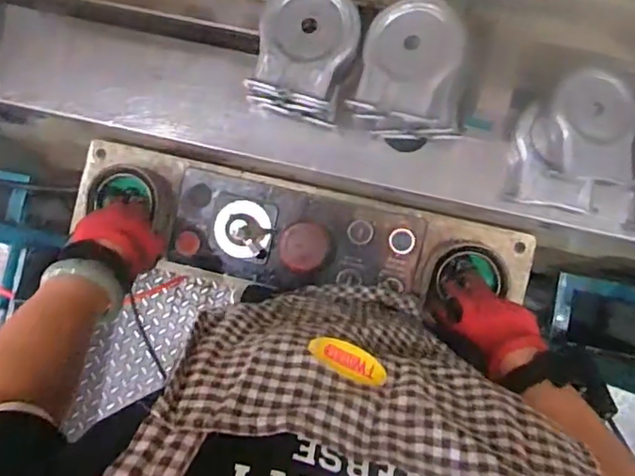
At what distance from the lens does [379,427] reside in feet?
0.998

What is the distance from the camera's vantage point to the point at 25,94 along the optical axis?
0.648 metres

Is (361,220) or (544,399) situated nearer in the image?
(544,399)

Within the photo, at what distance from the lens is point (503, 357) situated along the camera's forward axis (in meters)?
0.517

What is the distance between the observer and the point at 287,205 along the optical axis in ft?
2.242

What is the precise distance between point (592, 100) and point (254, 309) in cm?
42.7

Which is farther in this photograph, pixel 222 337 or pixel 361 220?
pixel 361 220

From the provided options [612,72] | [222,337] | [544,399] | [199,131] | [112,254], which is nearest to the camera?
[222,337]

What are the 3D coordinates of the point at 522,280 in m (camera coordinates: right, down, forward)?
(0.238, 0.050, 0.676)

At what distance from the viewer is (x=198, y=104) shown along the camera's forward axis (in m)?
0.665

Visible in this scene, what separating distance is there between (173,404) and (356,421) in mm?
93

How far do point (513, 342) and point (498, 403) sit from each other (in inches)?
8.41

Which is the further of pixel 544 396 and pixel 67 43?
pixel 67 43

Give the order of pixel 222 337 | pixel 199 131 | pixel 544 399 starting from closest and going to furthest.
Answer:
1. pixel 222 337
2. pixel 544 399
3. pixel 199 131

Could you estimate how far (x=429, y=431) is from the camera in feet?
0.981

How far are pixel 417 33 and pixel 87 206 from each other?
41.9cm

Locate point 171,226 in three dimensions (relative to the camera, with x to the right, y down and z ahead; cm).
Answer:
(-17.6, -1.4, 69.1)

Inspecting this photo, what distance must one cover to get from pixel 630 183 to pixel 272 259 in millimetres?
392

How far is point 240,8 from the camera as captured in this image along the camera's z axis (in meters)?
0.667

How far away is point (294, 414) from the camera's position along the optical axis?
0.285 meters

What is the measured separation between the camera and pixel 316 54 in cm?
55.9

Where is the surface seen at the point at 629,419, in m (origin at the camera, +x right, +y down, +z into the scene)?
(0.543, 0.315, 1.019)

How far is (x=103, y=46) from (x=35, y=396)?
41.1 centimetres
